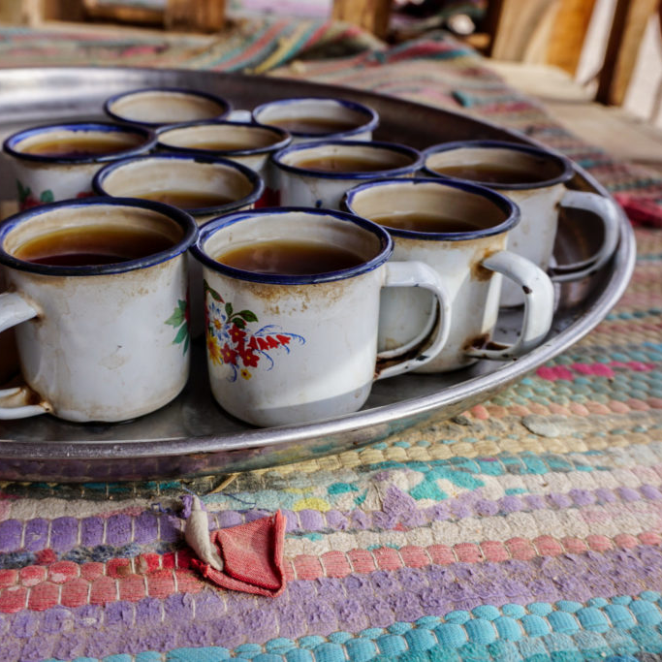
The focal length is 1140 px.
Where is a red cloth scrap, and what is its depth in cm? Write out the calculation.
Position in the image: (250, 556)
Opposite edges: (213, 583), (285, 529)
Apparent size = sqrt((285 - 213)^2 + (583 - 529)^2) = 90 px
True size ≈ 3.4 cm
Distance from the camera = focal length * true size / apparent size = 1140 * 3.4 / 90 = 43.1 cm
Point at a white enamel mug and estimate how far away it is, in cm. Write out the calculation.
Position in the image: (301, 317)
Opposite edges: (206, 346), (436, 275)
Apparent size = sqrt((436 - 206)^2 + (346 - 275)^2) = 241 px
True size ≈ 9.7 cm
Distance from the camera = focal length * true size / apparent size = 1140 * 9.7 / 241 = 45.9 cm
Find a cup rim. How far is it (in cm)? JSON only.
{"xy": [91, 269], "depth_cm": 43.2}
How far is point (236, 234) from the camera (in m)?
0.488
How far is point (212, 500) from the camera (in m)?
0.459
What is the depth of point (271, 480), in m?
0.473
